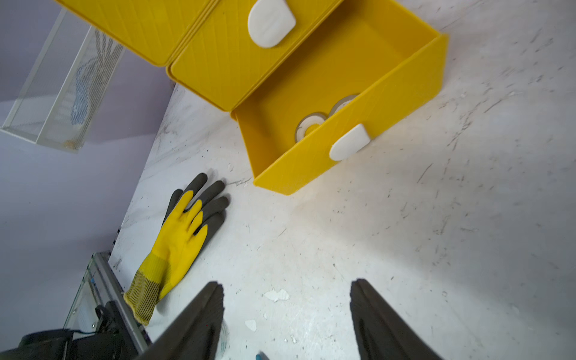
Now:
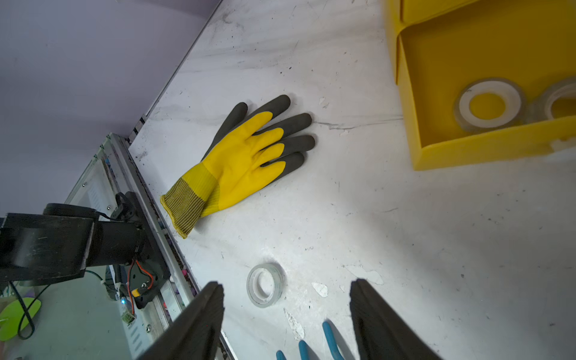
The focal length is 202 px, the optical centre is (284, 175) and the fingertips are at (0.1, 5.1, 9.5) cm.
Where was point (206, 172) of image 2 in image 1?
[154, 258]
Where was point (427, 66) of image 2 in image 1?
[277, 120]
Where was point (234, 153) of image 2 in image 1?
[173, 233]
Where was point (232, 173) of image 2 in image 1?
[177, 249]
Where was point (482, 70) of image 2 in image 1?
[304, 111]
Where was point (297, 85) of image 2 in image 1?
[213, 161]
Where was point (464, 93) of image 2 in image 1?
[298, 130]
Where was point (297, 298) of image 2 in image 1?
[237, 342]
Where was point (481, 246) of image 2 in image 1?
[338, 235]
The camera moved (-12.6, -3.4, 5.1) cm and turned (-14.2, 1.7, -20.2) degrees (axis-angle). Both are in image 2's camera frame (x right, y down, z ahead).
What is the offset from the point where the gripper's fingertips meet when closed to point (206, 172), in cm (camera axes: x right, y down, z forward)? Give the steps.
Same point in image 1: (154, 258)
Lens distortion: small
Without the rotation = (154, 258) rotated by (14.2, -1.7, 20.2) degrees = (139, 157)
Disparity in x = 139 - 206 = -67 px
Pixels from centre = 139 - 284 = -145 px
Depth = (focal length · move right - pixels from centre · move ahead) / disparity = (202 · (-12.6) - (-145) · 5.1) / (-67) = (-2545.2 - (-739.5)) / (-67) = -1805.7 / (-67) = 27.0 cm
Right of the camera = (x - centre x) · depth / focal length = (206 - 284) · 27.0 / 202 = -10.4 cm
Down from the camera = (y - centre y) · depth / focal length = (172 - 175) · 27.0 / 202 = -0.4 cm
Offset = (right, down, depth) - fingertips = (-10.4, -0.4, 27.0) - (0.1, 5.1, 9.5) = (-10.5, -5.5, 17.5) cm
Between the fingers? no
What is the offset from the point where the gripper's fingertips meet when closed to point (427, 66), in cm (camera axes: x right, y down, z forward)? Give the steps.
Same point in image 1: (277, 120)
Lens distortion: small
Without the rotation = (277, 120) rotated by (14.2, -1.7, 20.2) degrees = (301, 62)
Disparity in x = 301 - 427 = -126 px
Pixels from centre = 301 - 284 = 17 px
Depth = (focal length · move right - pixels from centre · move ahead) / disparity = (202 · (-12.6) - 17 · 5.1) / (-126) = (-2545.2 - 86.7) / (-126) = -2631.9 / (-126) = 20.9 cm
Right of the camera ≈ 14.8 cm
Down from the camera ≈ -10.5 cm
Offset = (right, down, depth) - fingertips = (14.8, -10.5, 20.9) - (0.1, 5.1, 9.5) = (14.7, -15.6, 11.4) cm
Between the fingers? no
